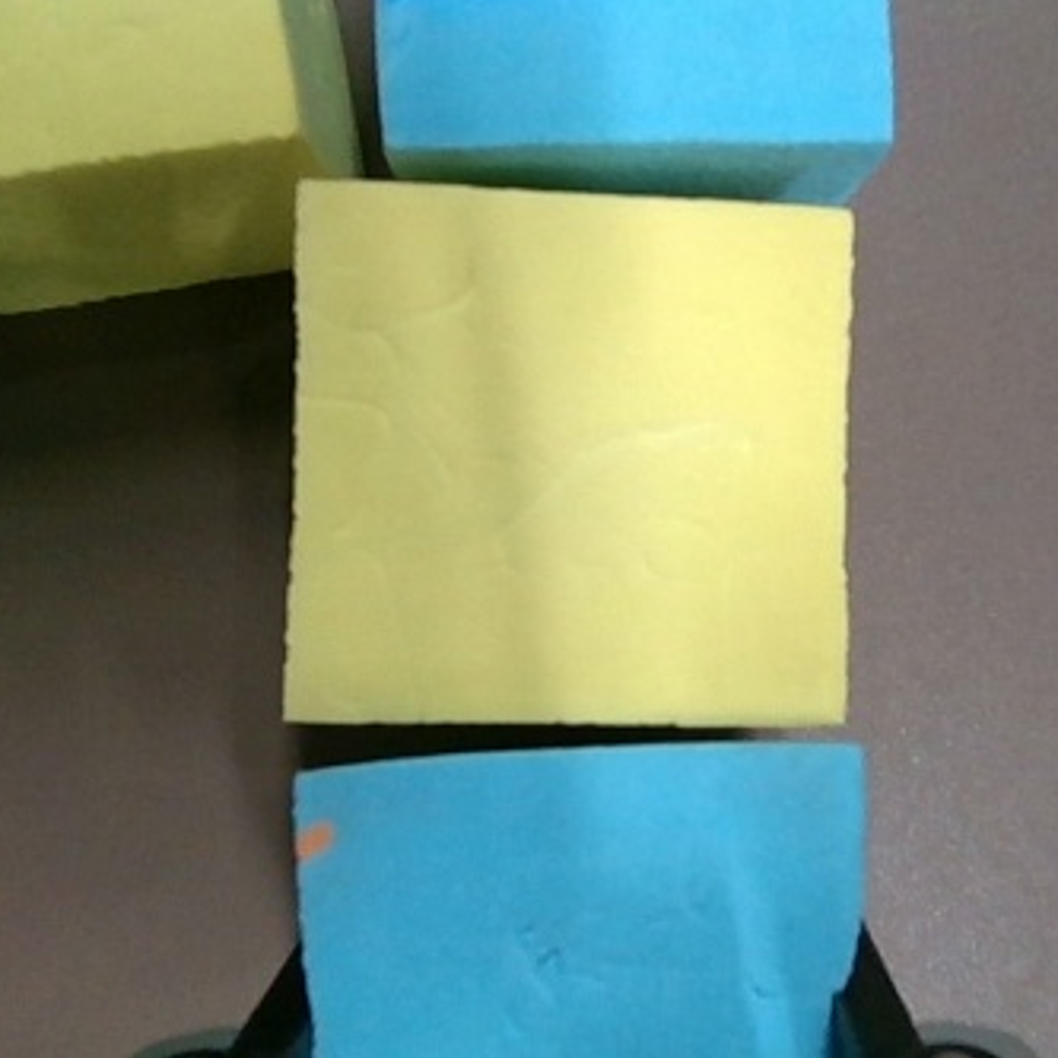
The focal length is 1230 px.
Looking at the picture, what's the actual width of the yellow block located at [573, 452]? A rough figure will do. -> Something like 60 millimeters.
Tell me the distance from the viewpoint to the yellow block located at [573, 452]. A rough figure will do. -> It's 136 millimeters away.
